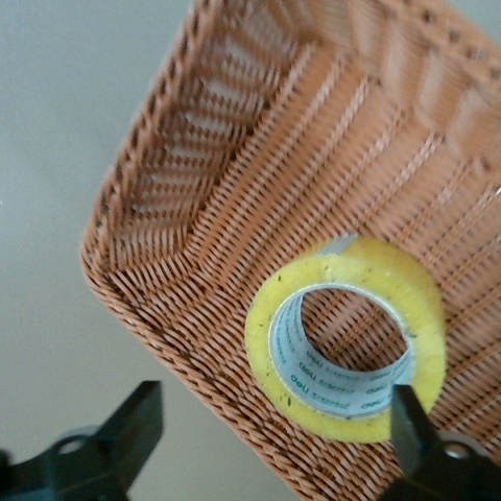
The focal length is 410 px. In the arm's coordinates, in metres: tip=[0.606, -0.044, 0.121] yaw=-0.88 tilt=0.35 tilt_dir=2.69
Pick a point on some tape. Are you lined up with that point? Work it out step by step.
Tape: pixel (346, 338)
Going straight down, the gripper lands at: (342, 307)
Gap right in the picture ≈ 0.003 m
Gap up in the picture ≈ -0.023 m
Picture right, in the arm's axes = (cos(yaw), sin(yaw)) = (cos(-0.88), sin(-0.88)) = (0.637, -0.771)
Picture up, in the arm's axes = (-sin(yaw), cos(yaw)) = (0.771, 0.637)
Move = gap right * picture right + gap up * picture up = 0.003 * (0.637, -0.771) + (-0.023) * (0.771, 0.637) = (-0.016, -0.017) m
Target = tip + move = (0.606, -0.044) + (-0.016, -0.017) = (0.590, -0.061) m
Length of the move = sqrt((-0.016)^2 + (-0.017)^2) = 0.023 m
Lined up (within 0.02 m)? 0.023 >= 0.02, so no
